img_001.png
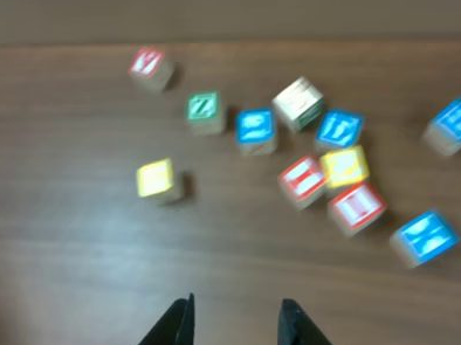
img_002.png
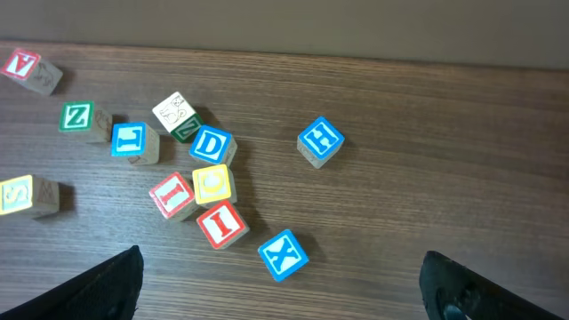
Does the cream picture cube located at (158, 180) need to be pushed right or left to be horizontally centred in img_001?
Right

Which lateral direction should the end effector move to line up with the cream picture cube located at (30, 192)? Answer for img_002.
Left

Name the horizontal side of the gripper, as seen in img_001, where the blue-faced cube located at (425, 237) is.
Right

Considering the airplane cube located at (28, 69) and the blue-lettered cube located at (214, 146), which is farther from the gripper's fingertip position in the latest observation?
The airplane cube

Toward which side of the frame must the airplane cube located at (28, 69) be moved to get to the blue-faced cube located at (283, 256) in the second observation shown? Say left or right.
Right

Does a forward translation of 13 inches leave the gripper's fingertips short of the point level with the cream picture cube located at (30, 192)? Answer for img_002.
No

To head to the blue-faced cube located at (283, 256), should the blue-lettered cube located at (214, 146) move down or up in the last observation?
Down

